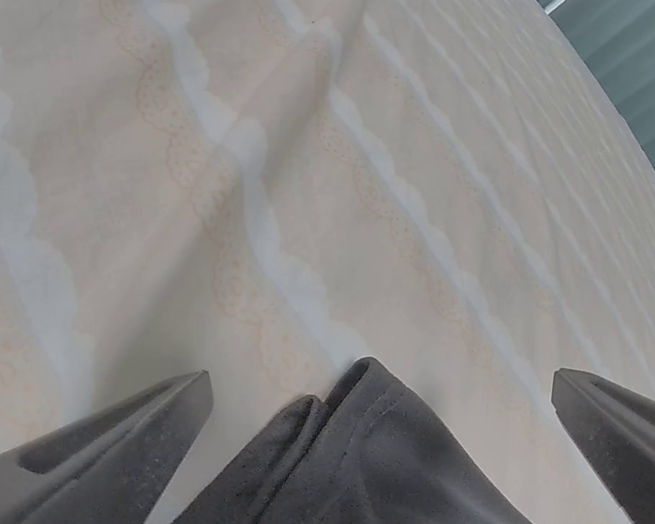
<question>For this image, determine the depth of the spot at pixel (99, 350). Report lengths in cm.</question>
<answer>Around 9.4 centimetres.</answer>
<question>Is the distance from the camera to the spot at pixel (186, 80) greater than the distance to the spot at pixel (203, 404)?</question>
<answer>yes</answer>
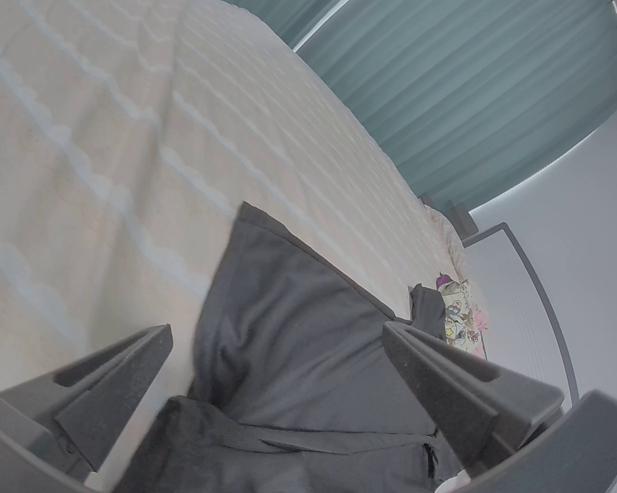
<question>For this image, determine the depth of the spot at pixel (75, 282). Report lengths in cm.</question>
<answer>Around 8.8 centimetres.</answer>
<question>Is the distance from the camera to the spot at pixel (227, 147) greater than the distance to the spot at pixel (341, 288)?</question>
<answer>no</answer>
